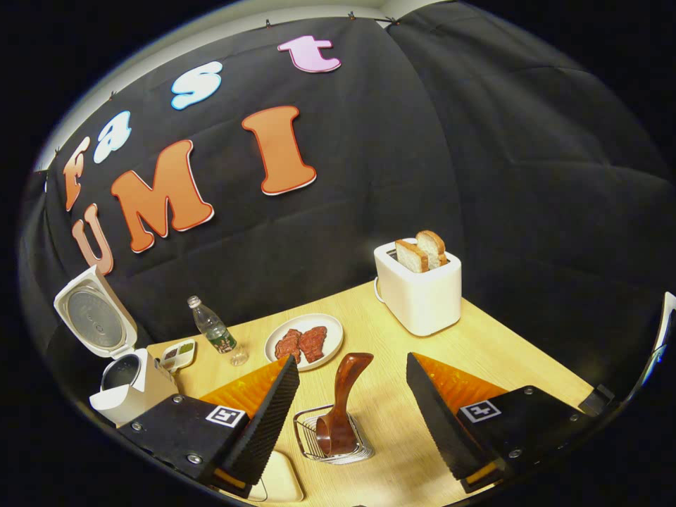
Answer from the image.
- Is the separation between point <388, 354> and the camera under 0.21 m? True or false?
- False
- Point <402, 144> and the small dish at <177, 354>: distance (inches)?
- It comes to 41.3 in.
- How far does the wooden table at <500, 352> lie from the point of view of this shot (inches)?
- Roughly 11.0 in from the viewpoint.
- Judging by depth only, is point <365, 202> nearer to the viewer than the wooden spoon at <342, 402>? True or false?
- False
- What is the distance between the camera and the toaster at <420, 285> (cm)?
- Looks like 34.5 cm.
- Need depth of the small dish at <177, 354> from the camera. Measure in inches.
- Around 20.9 in.
